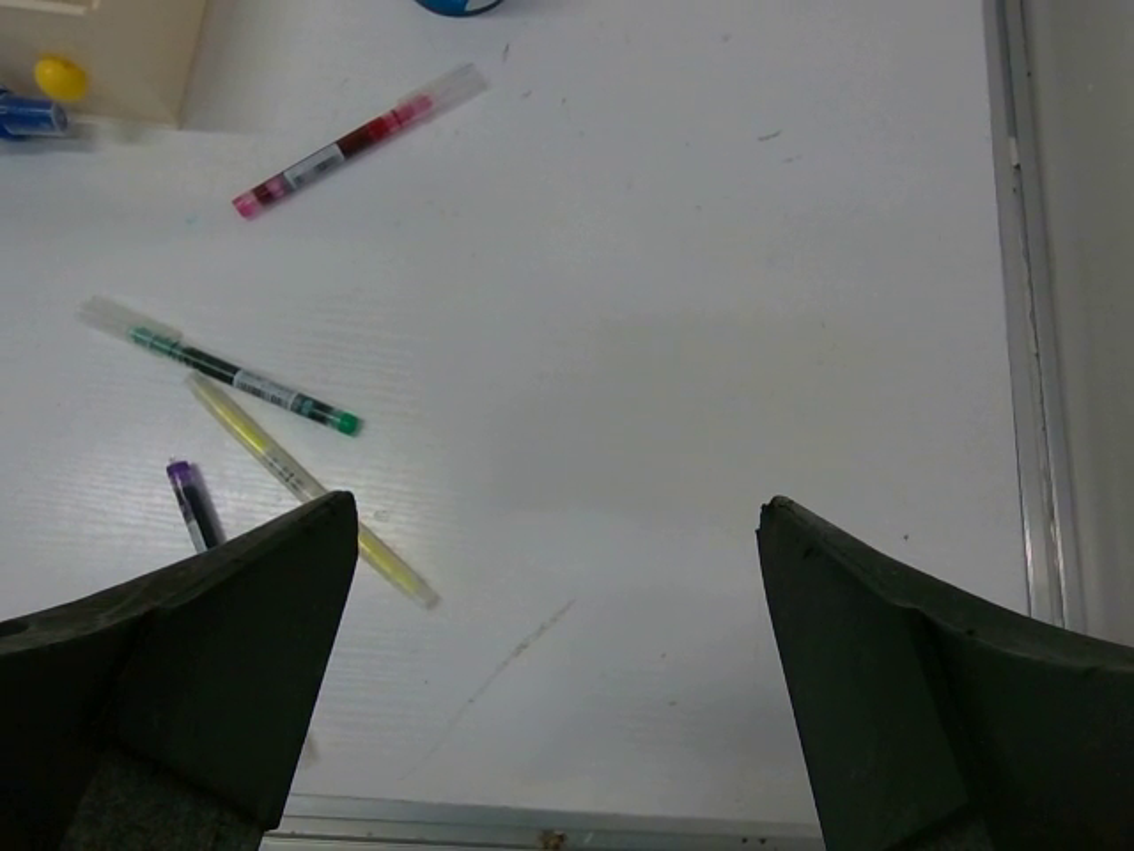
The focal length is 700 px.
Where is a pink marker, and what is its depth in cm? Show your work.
Position in the image: (463, 84)
Edges: (235, 208), (479, 74)
Apparent span = sqrt((479 - 235)^2 + (208 - 74)^2) = 278 px
Actual span: about 14.4 cm
Distance from the camera = focal length * actual span / apparent span = 700 * 14.4 / 278 = 36.3 cm
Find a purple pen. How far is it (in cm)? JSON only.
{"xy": [186, 483], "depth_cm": 31.0}
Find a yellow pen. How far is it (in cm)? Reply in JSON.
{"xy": [225, 412], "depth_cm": 32.0}
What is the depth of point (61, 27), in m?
0.29
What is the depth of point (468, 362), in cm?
33.4
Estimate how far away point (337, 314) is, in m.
0.34
